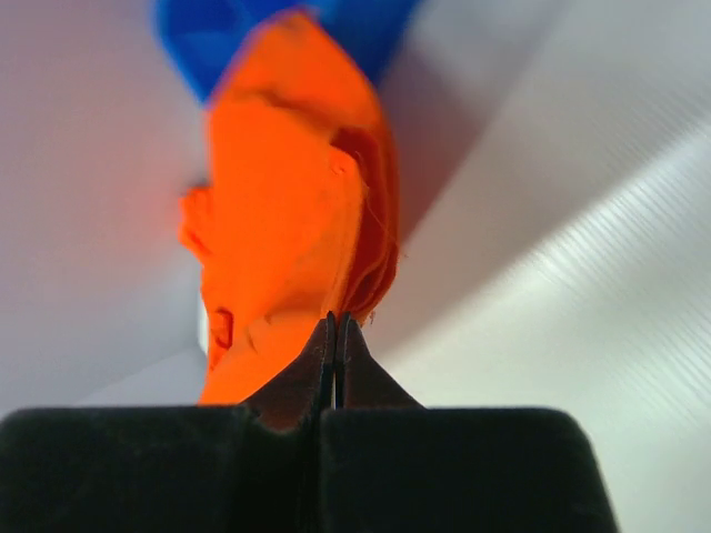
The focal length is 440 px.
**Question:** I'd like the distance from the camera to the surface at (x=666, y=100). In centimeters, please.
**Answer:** 21.8 cm.

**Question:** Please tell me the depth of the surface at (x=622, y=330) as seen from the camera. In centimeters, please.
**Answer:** 27.6 cm.

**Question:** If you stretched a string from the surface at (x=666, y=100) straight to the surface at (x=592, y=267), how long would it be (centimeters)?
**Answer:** 10.2 cm.

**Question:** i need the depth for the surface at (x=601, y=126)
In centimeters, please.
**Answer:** 24.4 cm.

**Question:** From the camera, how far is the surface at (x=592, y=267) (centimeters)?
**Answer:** 27.6 cm.

